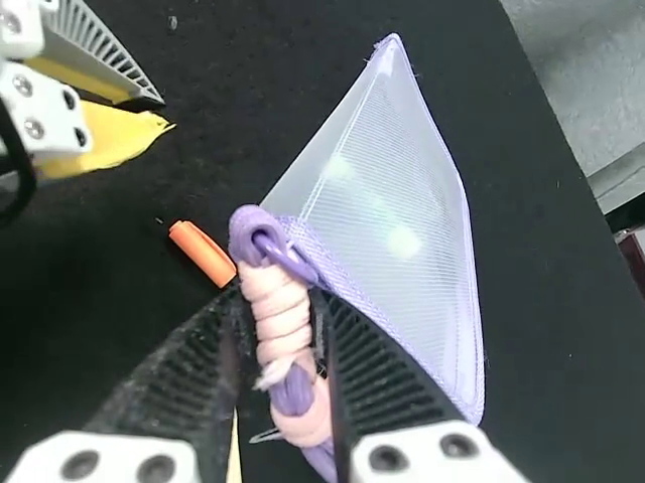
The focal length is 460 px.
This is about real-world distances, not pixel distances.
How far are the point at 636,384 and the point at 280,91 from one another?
0.359 meters

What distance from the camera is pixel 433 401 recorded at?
3.46 inches

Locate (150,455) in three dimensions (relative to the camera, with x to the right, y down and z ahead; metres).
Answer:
(-0.027, 0.036, 0.074)

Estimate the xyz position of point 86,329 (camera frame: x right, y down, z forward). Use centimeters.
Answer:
(-10.9, 4.5, 21.8)

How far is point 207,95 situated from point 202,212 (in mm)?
76

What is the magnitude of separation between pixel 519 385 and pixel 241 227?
274 millimetres

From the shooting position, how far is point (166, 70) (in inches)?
10.70

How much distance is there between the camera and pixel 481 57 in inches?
15.82

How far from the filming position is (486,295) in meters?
0.328

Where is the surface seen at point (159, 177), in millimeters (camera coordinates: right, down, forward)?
(-87, -32, 253)

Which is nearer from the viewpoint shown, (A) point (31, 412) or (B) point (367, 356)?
(B) point (367, 356)

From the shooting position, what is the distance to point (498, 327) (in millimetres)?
324

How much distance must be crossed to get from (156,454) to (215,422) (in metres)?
0.013

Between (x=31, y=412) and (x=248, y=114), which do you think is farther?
(x=248, y=114)

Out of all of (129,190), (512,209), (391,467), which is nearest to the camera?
(391,467)

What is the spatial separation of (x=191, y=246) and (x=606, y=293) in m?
0.340

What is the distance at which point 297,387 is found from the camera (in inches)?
4.68

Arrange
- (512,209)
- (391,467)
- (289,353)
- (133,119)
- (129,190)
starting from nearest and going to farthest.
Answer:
(391,467)
(289,353)
(133,119)
(129,190)
(512,209)

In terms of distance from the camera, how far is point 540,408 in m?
0.319

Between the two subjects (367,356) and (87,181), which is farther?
(87,181)

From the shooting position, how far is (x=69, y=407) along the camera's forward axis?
20.6 centimetres

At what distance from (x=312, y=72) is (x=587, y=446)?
0.329 metres

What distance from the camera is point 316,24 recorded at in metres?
0.332
